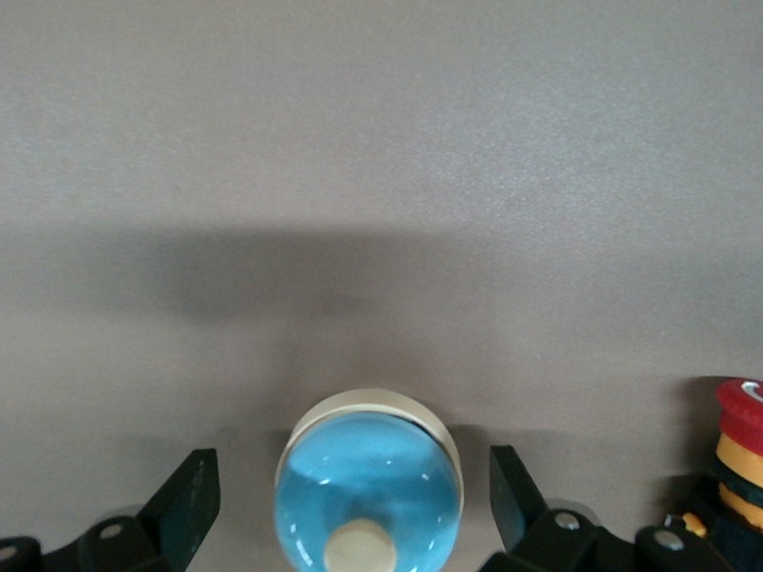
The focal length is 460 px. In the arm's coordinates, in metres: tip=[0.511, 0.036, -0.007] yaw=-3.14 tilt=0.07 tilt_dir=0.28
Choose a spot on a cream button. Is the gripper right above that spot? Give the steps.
Cream button: at (360, 548)
Going straight down, the gripper lands at: (353, 455)
Error right in the picture ≈ 0.008 m
Error up in the picture ≈ -0.002 m
Picture right, in the arm's axes = (cos(yaw), sin(yaw)) = (cos(-3.14), sin(-3.14)) = (-1.000, -0.002)
Picture up, in the arm's axes = (-sin(yaw), cos(yaw)) = (0.002, -1.000)
Move = error right × picture right + error up × picture up = 0.008 × (-1.000, -0.002) + (-0.002) × (0.002, -1.000) = (-0.008, 0.002) m
New position = tip + move = (0.511, 0.036) + (-0.008, 0.002) = (0.503, 0.038) m
Length of the move = √((-0.008)² + 0.002²) = 0.008 m
Lined up (within 0.02 m)? 0.008 < 0.02, so yes
